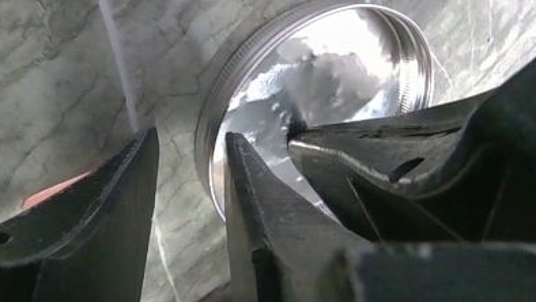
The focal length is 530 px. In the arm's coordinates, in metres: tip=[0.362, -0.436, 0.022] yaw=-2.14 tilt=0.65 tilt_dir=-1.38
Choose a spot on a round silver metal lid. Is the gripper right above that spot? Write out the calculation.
Round silver metal lid: pixel (332, 61)
Where the gripper would land: (175, 129)
Error right in the image ≈ 0.055 m
Error up in the image ≈ 0.011 m
Image right, in the arm's axes = (cos(yaw), sin(yaw)) = (cos(-2.14), sin(-2.14)) = (-0.539, -0.842)
Image up, in the arm's axes = (-sin(yaw), cos(yaw)) = (0.842, -0.539)
Move = error right * image right + error up * image up = 0.055 * (-0.539, -0.842) + 0.011 * (0.842, -0.539) = (-0.020, -0.052) m
New position = tip + move = (0.362, -0.436) + (-0.020, -0.052) = (0.342, -0.488) m
Length of the move = sqrt((-0.020)^2 + (-0.052)^2) = 0.056 m
Lined up (within 0.02 m)? 0.056 >= 0.02, so no
